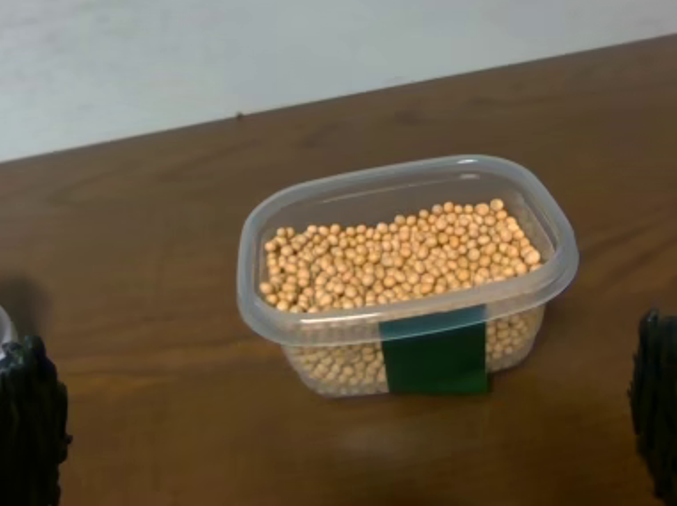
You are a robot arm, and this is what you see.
the green label located at (x=432, y=354) distance from fingertips = 177 mm.
